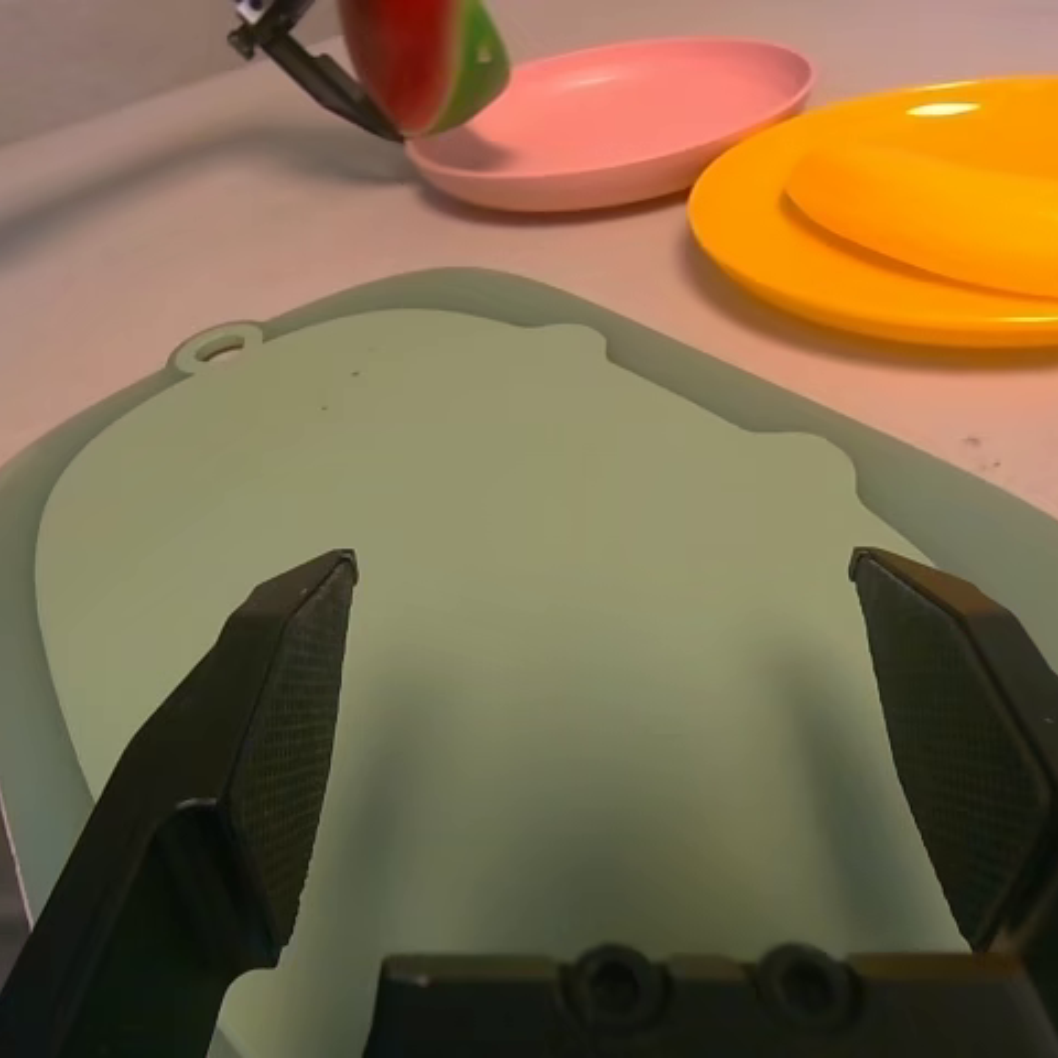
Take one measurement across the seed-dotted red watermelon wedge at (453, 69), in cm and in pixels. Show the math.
Actual span ≈ 6.5 cm
Endpoints: (355, 69), (508, 69)
Span in pixels = 508 - 355 = 153 px
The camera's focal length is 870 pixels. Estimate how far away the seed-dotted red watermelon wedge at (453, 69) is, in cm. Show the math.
Depth = focal length * actual span / span in pixels = 870 * 6.5 / 153 = 37.0 cm
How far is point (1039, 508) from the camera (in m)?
0.204
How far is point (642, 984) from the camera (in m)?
0.061
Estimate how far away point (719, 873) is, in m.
0.152
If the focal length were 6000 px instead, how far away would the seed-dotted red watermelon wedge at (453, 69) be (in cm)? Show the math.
Depth = focal length * actual span / span in pixels = 6000 * 6.5 / 153 = 254.9 cm
